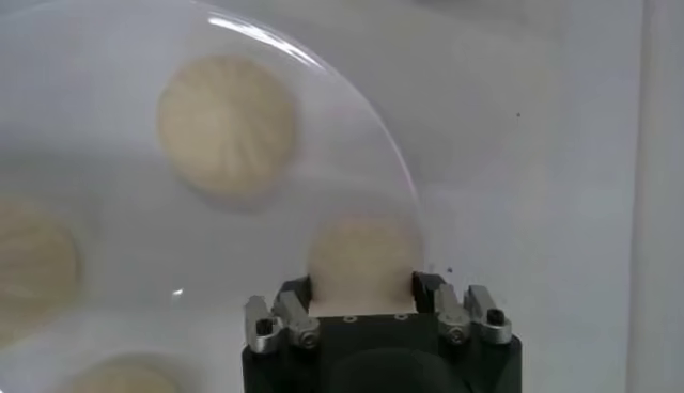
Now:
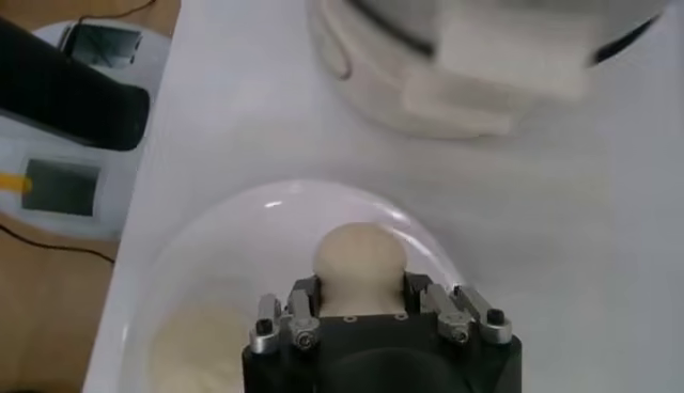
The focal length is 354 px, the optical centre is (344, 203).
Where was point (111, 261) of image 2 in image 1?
out of view
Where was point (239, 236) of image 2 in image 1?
[68, 86]
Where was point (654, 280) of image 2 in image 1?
[602, 182]
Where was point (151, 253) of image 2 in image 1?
out of view
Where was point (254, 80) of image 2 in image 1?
out of view
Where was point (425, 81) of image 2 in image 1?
out of view
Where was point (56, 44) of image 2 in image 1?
out of view
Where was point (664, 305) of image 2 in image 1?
[608, 209]
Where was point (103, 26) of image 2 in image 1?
out of view
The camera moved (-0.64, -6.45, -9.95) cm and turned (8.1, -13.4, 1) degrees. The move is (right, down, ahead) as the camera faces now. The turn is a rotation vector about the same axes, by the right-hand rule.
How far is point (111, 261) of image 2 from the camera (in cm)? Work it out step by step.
In image 1: out of view, so can't triangulate
Estimated depth ≈ 100.9 cm
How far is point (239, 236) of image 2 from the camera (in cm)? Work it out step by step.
In image 1: (68, 86)
Lens distortion: small
Without the rotation = (68, 86) rotated by (-8.1, 13.4, -1) degrees = (187, 154)
Disparity in y = 154 - 236 = -82 px
Pixels from centre = 154 - 203 = -49 px
Depth = (focal length * move down - pixels from centre * move ahead) / disparity = (354 * (-6.45) - (-49) * (-9.95)) / (-82) = (-2283.3 - 487.55) / (-82) = -2770.85 / (-82) = 33.8 cm
